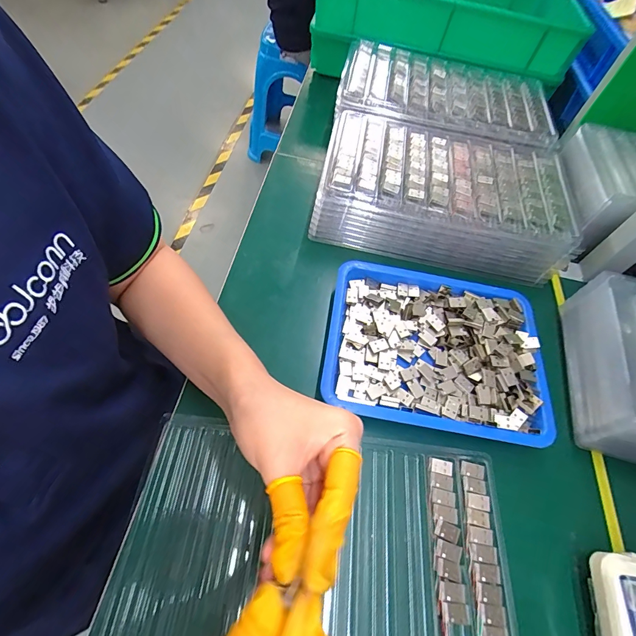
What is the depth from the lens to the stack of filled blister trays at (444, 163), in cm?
48.8
